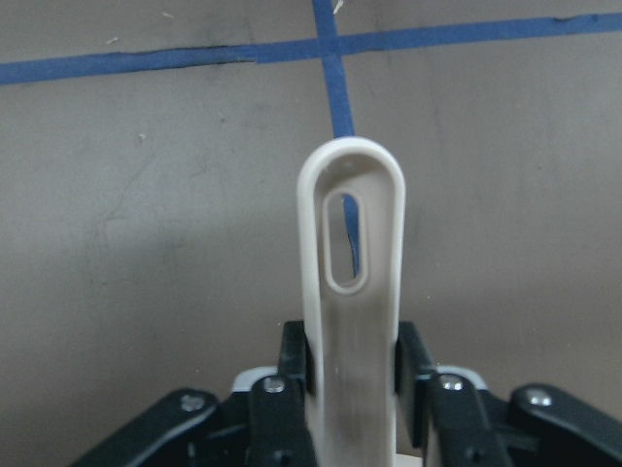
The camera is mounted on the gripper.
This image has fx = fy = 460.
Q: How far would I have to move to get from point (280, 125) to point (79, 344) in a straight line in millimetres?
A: 142
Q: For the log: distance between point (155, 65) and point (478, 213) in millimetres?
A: 177
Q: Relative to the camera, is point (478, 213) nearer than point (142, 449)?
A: No.
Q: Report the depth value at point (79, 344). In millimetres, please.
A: 213
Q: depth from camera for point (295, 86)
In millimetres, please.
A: 225
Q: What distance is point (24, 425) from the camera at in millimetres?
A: 210
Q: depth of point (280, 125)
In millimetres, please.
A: 224
